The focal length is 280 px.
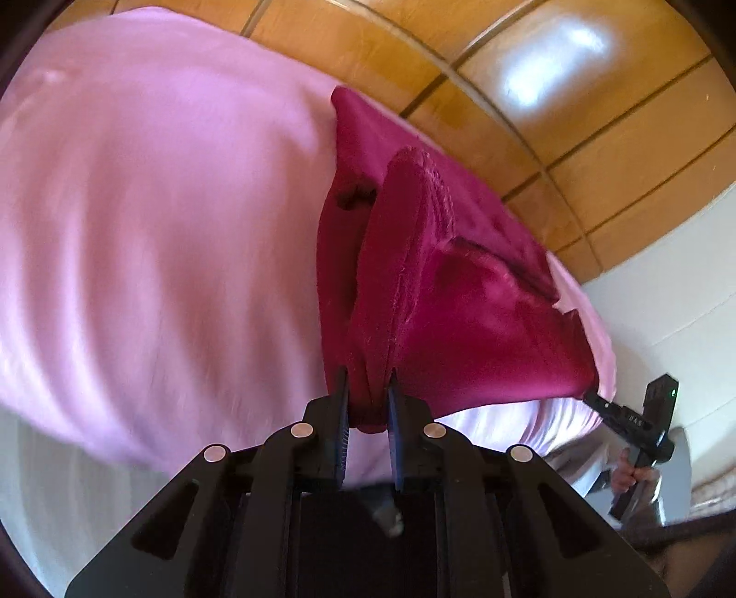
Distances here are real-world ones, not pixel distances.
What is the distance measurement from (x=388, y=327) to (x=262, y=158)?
0.156 meters

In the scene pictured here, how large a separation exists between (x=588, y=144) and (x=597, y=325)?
638 mm

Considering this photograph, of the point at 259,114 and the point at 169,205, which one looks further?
the point at 259,114

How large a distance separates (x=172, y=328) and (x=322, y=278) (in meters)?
0.086

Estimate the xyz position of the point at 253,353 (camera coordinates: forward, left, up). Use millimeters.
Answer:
(123, 55, -22)

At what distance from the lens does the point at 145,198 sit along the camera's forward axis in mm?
109

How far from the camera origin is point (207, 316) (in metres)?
0.116

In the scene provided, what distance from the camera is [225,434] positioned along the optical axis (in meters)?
0.103

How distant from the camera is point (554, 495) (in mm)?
46

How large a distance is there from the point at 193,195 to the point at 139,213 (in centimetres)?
3.5

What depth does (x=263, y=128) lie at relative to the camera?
0.618 feet

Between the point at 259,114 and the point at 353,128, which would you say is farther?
the point at 353,128

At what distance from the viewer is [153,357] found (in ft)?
0.307

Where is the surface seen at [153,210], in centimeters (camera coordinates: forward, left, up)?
(11.1, 11.7, 5.1)

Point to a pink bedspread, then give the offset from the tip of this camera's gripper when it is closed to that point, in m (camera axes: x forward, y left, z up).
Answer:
(161,207), offset (-0.015, 0.114, 0.088)

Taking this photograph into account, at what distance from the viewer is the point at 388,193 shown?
128 mm

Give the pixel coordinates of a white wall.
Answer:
[667, 299]

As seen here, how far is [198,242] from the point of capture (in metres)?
0.124

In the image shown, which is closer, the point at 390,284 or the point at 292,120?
the point at 390,284

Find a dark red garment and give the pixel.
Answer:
(460, 299)
